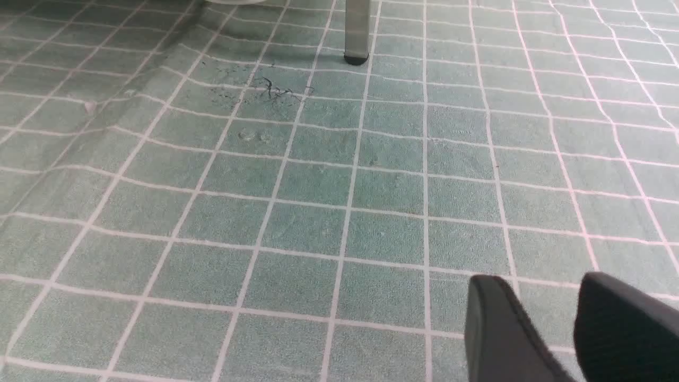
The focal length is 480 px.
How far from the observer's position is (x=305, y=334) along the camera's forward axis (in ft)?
0.731

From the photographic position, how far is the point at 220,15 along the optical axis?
47.2 centimetres

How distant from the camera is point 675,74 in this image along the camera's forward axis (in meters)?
0.409

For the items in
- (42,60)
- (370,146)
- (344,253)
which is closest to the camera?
(344,253)

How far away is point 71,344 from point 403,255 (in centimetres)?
16.4

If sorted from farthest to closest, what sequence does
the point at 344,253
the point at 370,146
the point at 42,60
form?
the point at 42,60, the point at 370,146, the point at 344,253

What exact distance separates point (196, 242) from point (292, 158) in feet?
0.284

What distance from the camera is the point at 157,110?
1.137 ft

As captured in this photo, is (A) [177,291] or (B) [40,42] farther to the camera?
(B) [40,42]

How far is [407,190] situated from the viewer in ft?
0.966

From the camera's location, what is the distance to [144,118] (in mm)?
340

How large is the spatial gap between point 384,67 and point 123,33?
0.240m

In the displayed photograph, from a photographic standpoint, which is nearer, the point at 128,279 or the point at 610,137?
the point at 128,279

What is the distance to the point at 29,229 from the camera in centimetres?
26.3

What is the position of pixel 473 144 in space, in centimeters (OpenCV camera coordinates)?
(9.2, -3.5, 33.0)

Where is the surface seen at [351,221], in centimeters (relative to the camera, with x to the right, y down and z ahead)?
(0.7, 1.5, 27.5)

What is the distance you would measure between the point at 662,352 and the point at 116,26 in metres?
0.483

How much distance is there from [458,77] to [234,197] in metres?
0.216

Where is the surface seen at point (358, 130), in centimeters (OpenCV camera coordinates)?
(1.3, -4.6, 33.7)

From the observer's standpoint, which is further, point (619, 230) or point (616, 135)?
point (616, 135)

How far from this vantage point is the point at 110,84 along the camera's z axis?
1.223ft

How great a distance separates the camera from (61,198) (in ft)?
0.919

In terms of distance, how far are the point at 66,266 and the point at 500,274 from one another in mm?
223
